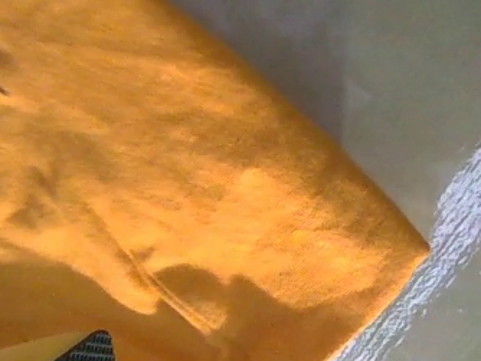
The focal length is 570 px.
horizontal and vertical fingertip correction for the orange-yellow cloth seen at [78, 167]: 6 centimeters to the left, 0 centimeters up.
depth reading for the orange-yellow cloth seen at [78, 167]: 14 centimeters.
